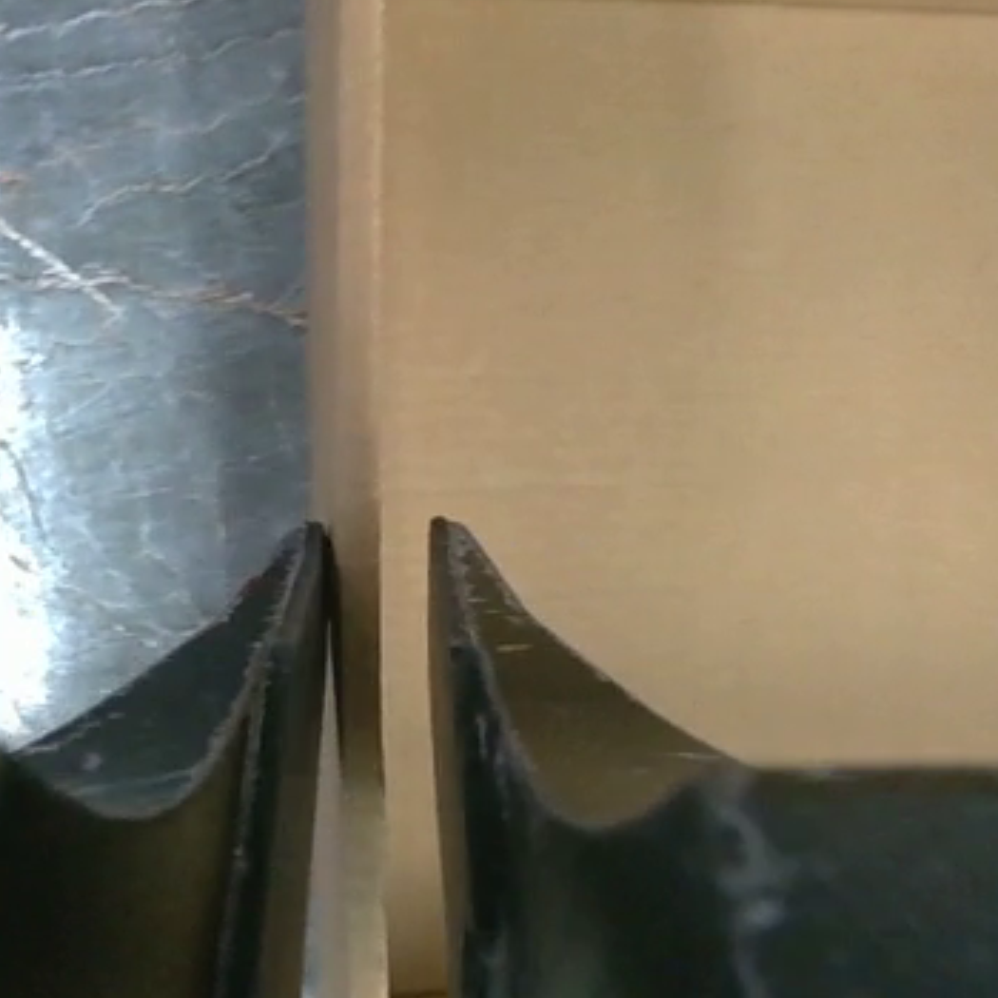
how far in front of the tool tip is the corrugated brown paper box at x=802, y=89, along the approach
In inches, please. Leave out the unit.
3.3
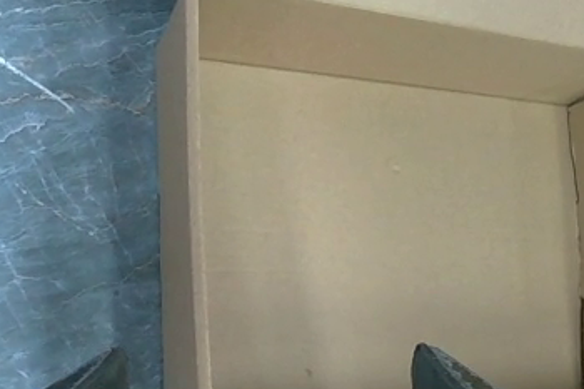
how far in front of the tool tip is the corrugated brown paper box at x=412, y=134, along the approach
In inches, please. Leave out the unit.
8.1
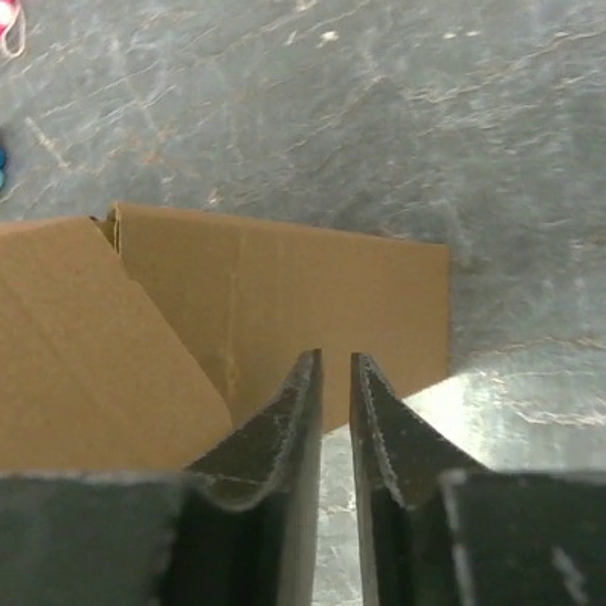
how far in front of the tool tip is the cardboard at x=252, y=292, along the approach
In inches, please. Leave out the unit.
0.5
